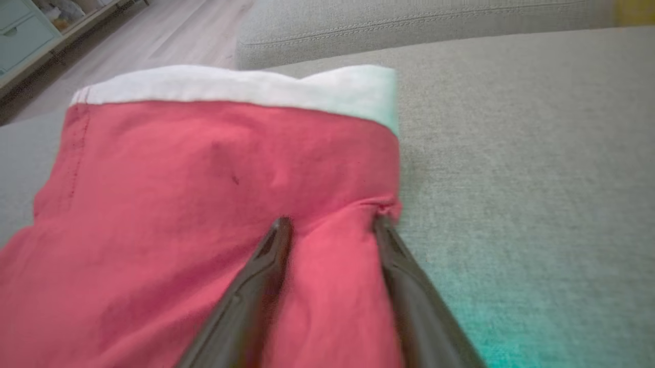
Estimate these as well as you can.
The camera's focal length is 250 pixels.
Q: In this picture, how far from the camera is point (117, 34)? Round it.
A: ~180 centimeters
Q: Give an estimate of the distance between point (68, 167) and point (547, 280). Round it.
A: ~20 centimeters
Q: How much is the distance from point (66, 55) to point (117, 34)? Round it.
A: ~45 centimeters
Q: Distance of point (214, 141) from the lens? Round it.
A: ~10 centimeters
Q: Going by depth from the camera, is point (68, 167) the nearer one relative to point (547, 280)?
A: No
Q: Give the depth of point (66, 55) relative to the camera. Round it.
A: ~181 centimeters
Q: depth from camera for point (304, 204)
Round it.
A: ~10 centimeters
